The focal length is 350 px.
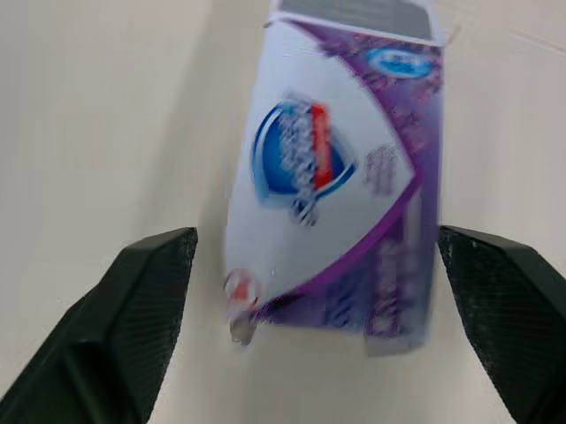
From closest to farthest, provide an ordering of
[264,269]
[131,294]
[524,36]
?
[131,294] → [264,269] → [524,36]

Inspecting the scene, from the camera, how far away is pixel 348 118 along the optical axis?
0.097m

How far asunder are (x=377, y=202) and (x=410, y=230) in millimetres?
12

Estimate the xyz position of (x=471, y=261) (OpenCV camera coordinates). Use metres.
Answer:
(0.045, 0.012, 0.083)

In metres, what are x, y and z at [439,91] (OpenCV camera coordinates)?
(0.048, -0.038, 0.107)

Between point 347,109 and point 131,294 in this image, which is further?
point 347,109

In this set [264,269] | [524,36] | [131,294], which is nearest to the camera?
[131,294]

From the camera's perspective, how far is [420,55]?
4.35 inches

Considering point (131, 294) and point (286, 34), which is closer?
point (131, 294)

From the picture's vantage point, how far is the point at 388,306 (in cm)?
9.5

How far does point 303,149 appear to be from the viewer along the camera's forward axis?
94mm

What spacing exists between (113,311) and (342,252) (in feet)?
0.187

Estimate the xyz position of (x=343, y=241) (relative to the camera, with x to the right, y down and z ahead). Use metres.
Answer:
(0.016, 0.008, 0.093)

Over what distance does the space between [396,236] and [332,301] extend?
0.025 m

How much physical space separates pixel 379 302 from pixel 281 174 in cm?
4.4

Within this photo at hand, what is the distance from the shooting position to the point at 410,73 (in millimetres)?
106

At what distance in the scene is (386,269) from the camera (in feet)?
0.312

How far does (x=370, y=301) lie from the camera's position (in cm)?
9.4

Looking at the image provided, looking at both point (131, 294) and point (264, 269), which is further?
point (264, 269)

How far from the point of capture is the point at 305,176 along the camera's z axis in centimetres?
9.3

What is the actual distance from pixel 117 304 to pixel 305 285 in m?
0.047

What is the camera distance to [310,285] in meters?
0.092

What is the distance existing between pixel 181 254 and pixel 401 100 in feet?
0.252
